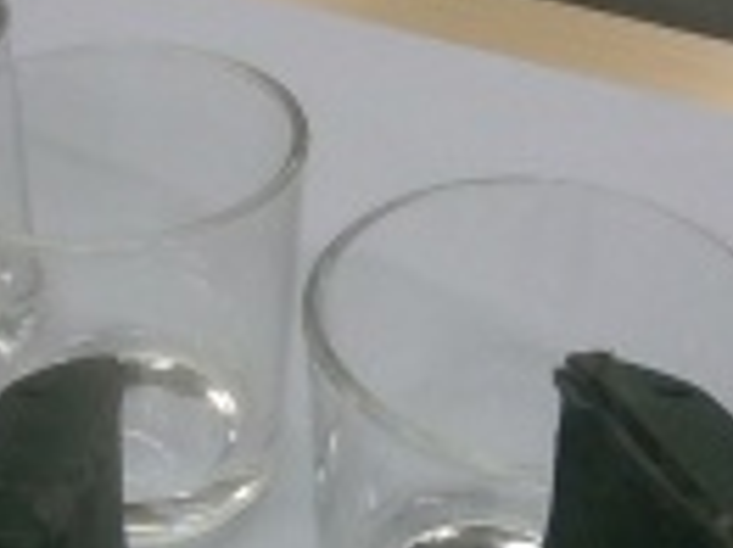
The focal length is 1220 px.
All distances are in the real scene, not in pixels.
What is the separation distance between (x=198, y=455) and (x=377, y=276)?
5.8cm

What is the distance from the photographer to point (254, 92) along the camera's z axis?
0.799ft

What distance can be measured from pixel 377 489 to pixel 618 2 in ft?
6.463

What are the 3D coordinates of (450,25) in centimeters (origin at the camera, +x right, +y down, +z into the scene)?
(3.2, -9.9, 50.3)

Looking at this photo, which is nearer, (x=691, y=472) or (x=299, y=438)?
(x=691, y=472)

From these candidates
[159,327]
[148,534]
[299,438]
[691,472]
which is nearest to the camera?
[691,472]

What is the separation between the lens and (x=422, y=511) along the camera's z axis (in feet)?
0.571

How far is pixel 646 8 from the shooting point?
2042mm

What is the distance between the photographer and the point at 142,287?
205mm

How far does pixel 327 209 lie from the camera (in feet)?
1.172

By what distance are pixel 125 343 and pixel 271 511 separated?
0.069 m

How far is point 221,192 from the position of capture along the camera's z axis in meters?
0.258

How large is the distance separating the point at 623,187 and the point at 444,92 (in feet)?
0.241

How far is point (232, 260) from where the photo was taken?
0.692ft

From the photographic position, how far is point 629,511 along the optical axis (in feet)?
0.289

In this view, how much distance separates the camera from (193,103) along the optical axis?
25.2 cm

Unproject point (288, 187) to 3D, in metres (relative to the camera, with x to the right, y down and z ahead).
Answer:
(-0.014, -0.015, 0.214)

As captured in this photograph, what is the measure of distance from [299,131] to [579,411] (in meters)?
0.139

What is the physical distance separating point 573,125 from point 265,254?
0.205 meters

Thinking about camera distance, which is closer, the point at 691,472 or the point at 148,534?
the point at 691,472

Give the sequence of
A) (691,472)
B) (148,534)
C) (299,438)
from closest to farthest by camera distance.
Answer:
(691,472), (148,534), (299,438)

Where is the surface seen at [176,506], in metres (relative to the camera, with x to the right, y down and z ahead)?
(-0.040, 0.048, 0.246)
